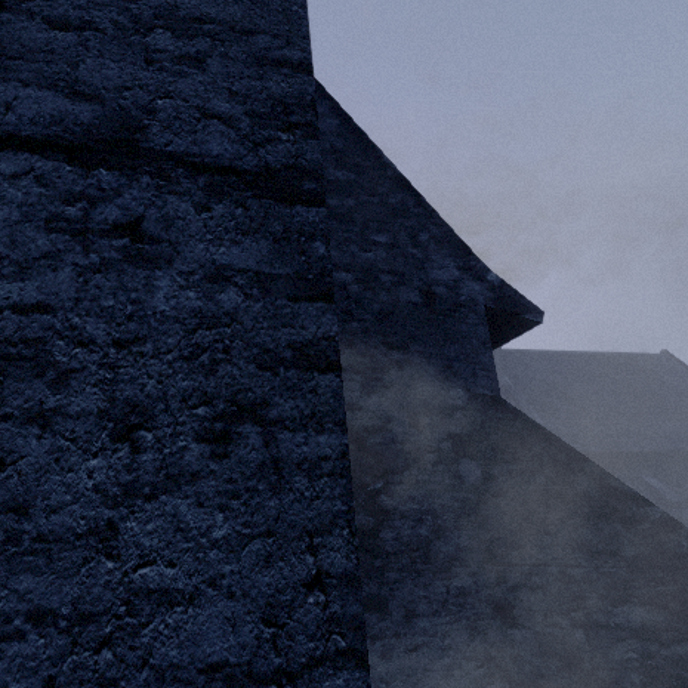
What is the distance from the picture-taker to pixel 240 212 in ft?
6.05

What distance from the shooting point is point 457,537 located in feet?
13.7

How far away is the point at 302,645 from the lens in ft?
4.61

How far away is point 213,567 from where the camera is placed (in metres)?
1.40

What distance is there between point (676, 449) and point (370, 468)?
22.9 metres

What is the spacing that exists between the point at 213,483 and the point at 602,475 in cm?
363

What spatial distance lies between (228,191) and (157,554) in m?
1.33

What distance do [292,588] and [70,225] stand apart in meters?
1.44

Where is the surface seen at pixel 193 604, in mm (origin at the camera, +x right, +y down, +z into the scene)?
(-443, 758, 1353)

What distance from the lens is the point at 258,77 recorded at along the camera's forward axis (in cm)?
211

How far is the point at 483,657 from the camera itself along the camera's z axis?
3.90m

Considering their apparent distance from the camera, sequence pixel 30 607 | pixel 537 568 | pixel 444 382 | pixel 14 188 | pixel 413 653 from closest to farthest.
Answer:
pixel 30 607
pixel 14 188
pixel 413 653
pixel 537 568
pixel 444 382

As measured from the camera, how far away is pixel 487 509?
428 centimetres

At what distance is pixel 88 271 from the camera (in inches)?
62.4

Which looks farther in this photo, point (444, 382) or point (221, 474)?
point (444, 382)

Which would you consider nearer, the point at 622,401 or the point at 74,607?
the point at 74,607

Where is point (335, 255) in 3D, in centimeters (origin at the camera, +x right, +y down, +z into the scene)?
(-11, -90, 482)

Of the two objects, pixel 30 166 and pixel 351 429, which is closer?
pixel 30 166

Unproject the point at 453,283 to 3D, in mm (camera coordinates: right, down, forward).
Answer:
(1136, -642, 5095)

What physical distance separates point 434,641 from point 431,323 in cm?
277

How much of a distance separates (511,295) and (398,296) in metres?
1.32

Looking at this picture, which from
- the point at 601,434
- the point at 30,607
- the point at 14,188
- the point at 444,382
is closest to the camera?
the point at 30,607

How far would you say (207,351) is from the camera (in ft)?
5.31
